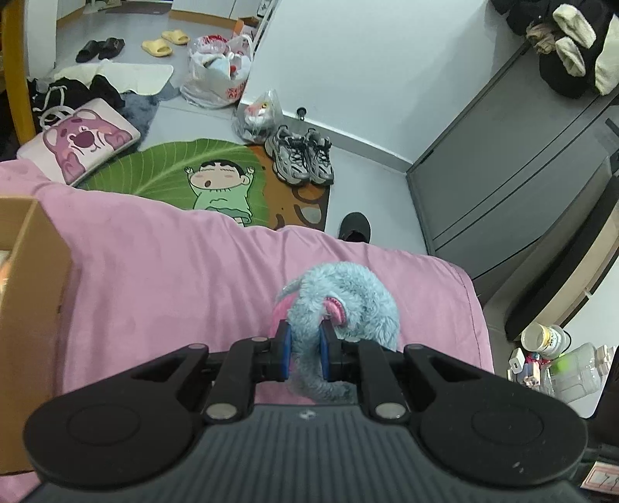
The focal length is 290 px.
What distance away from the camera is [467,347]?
13.68 inches

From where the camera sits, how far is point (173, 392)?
6.4 cm

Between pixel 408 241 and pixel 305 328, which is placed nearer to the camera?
pixel 305 328

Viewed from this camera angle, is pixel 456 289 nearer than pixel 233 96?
Yes

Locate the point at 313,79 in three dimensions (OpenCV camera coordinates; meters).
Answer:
(0.031, -0.711, 0.984)

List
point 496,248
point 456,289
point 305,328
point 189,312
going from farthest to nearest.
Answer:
point 496,248
point 456,289
point 189,312
point 305,328

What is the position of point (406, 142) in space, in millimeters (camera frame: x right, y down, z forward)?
(485, -564, 1252)

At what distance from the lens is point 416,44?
0.81 m

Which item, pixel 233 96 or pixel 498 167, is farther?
pixel 233 96

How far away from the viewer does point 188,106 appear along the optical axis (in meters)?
1.01

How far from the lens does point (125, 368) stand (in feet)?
0.66

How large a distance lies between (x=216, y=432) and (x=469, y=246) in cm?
114.9

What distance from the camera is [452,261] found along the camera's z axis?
3.483 feet

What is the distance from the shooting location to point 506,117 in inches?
32.62

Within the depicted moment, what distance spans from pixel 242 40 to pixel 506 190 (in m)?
1.21

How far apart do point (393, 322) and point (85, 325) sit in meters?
0.25

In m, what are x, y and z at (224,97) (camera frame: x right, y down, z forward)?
(-0.330, -0.662, 1.015)

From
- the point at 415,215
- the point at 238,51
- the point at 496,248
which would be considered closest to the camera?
the point at 496,248

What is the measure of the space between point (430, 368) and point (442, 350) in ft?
0.99

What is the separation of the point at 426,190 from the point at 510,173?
0.48m

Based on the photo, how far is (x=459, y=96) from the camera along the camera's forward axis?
98.7 centimetres

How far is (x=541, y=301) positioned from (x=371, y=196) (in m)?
0.87

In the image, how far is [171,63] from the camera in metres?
1.10
